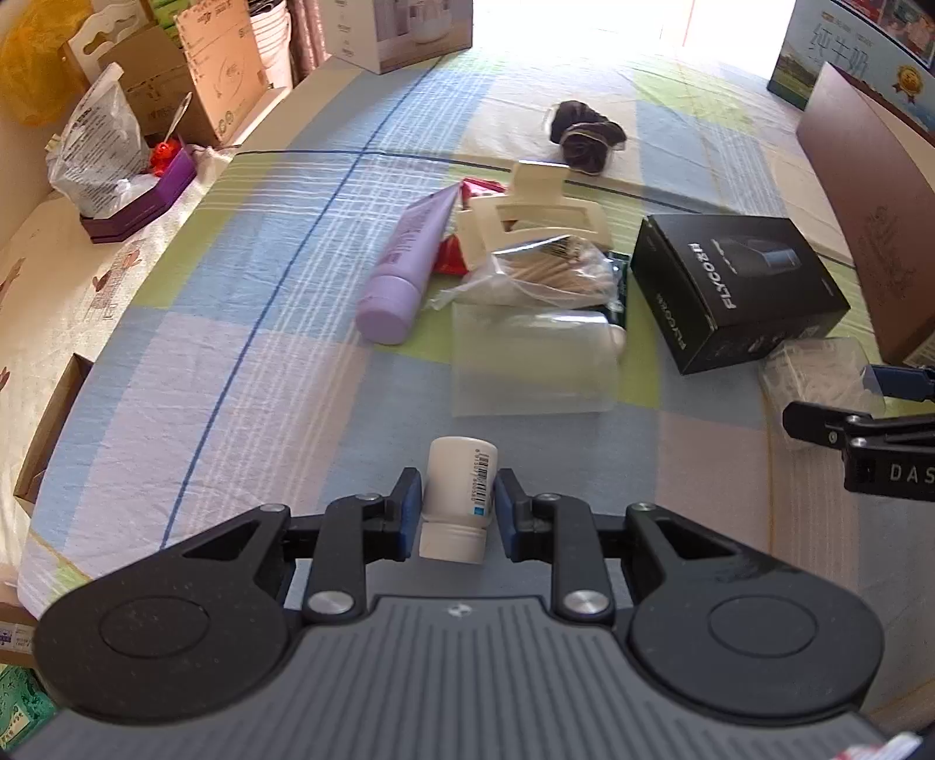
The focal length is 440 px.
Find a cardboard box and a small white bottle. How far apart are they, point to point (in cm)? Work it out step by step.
Cardboard box: at (729, 286), depth ~ 18.2 cm
Small white bottle: at (462, 465), depth ~ 14.2 cm
Gap across the image ~ 15.1 cm
Depth gap = 18.2 - 14.2 = 4.0 cm
Straight-line distance = sqrt(gap across the image**2 + depth gap**2) = sqrt(15.1**2 + 4.0**2) = 15.6 cm
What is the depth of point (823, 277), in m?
0.188
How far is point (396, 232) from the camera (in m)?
0.236
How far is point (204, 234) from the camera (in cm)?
26.6
